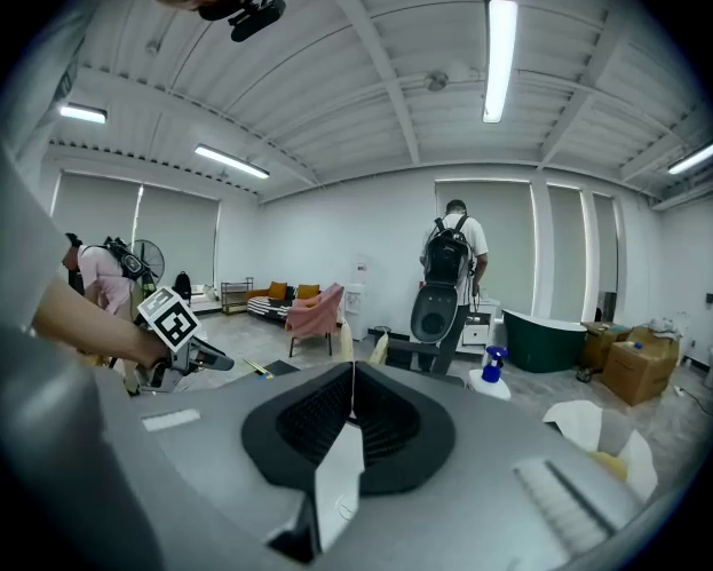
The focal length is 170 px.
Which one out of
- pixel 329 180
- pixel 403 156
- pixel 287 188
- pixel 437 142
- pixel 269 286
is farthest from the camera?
pixel 269 286

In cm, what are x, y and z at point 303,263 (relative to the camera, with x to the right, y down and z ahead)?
(-104.3, -42.9, 332.4)

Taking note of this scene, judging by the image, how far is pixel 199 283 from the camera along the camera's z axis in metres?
2.901

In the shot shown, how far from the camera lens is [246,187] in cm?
318.4

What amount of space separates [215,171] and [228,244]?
62.22 inches

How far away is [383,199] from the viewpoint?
2614mm

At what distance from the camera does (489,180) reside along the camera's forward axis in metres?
1.968

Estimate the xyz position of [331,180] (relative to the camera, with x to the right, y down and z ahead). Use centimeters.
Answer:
(-44.7, -188.3, 277.9)

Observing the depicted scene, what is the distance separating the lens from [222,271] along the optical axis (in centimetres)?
324.5

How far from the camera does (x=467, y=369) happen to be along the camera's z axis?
5.511 ft

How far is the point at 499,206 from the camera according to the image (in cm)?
199.1

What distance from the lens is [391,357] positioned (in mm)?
306

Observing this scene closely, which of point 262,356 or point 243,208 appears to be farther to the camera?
point 243,208

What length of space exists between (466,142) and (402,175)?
1.087 m

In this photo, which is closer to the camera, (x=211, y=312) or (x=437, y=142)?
(x=437, y=142)

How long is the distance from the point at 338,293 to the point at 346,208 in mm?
1659

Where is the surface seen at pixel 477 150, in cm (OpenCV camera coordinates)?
(171.4, -187.3, 174.5)

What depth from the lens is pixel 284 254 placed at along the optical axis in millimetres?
3537

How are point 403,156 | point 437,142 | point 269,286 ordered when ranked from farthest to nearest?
1. point 269,286
2. point 403,156
3. point 437,142

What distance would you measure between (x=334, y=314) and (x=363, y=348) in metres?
0.629

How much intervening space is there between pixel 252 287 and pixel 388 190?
374.9 centimetres

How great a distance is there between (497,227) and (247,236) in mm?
4944

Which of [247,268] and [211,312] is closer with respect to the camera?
[211,312]
